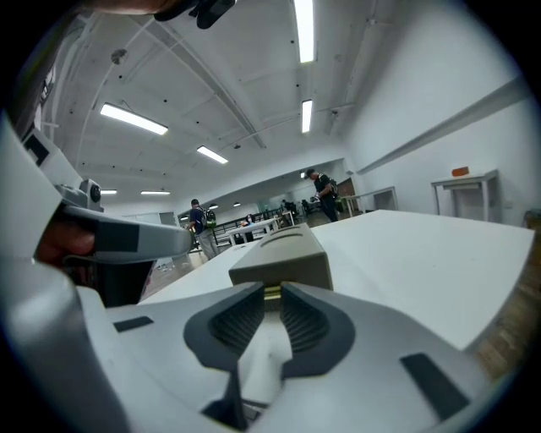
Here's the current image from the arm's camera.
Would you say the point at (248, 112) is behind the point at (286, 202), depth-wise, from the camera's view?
no
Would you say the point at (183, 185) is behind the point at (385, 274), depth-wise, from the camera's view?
yes
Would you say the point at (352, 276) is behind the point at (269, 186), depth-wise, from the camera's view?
no
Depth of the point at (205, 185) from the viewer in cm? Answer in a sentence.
The z-distance from the camera to the point at (205, 185) is 484 centimetres.
